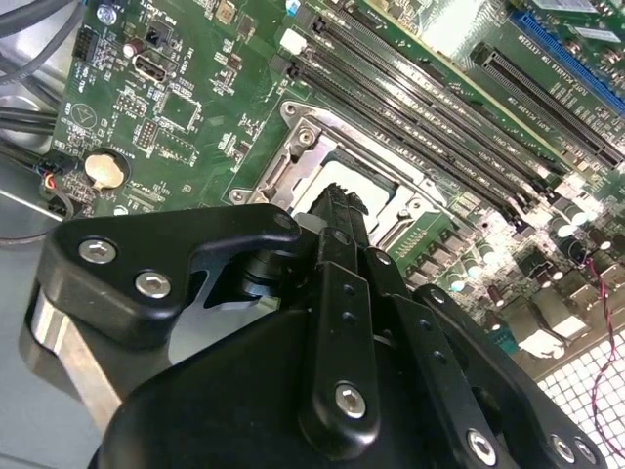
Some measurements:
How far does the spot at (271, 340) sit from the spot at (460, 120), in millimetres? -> 152
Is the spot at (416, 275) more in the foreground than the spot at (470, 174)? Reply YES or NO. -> NO.
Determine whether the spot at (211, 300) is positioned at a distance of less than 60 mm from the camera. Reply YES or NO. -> NO.
